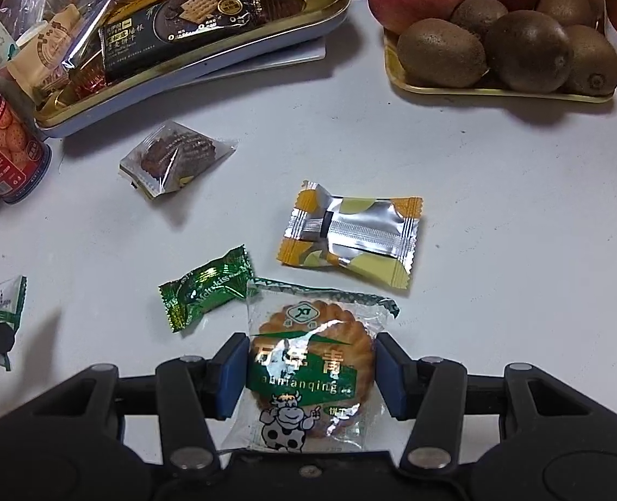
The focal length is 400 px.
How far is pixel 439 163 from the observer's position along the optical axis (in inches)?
9.91

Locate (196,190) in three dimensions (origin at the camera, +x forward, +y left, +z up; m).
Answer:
(0.282, 0.080, 0.043)

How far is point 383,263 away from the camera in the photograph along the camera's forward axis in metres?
0.21

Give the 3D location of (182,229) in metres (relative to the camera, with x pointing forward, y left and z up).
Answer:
(0.269, 0.086, 0.015)

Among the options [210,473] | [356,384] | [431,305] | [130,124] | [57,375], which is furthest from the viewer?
[130,124]

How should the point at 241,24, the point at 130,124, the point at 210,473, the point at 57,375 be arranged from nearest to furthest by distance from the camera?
the point at 210,473
the point at 57,375
the point at 241,24
the point at 130,124

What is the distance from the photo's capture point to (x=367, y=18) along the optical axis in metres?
0.34

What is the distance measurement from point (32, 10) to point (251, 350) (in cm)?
54.2

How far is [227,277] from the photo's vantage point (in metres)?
0.23

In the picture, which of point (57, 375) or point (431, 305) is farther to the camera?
point (57, 375)

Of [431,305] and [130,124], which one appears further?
[130,124]

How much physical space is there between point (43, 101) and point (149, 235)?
197mm

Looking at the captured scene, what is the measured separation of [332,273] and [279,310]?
0.09m

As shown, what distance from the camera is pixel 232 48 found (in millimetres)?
280

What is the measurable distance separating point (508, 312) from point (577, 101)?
0.19m

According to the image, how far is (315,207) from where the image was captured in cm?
23.9

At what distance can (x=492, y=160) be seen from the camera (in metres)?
0.24

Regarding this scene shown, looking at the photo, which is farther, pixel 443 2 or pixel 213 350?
pixel 443 2

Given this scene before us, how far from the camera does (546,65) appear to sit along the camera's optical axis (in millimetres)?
207

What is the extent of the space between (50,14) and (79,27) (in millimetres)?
192

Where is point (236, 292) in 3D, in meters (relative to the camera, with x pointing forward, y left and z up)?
(0.231, 0.041, -0.024)

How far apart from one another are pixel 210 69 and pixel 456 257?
0.24 meters

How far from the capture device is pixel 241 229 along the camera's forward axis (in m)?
0.26
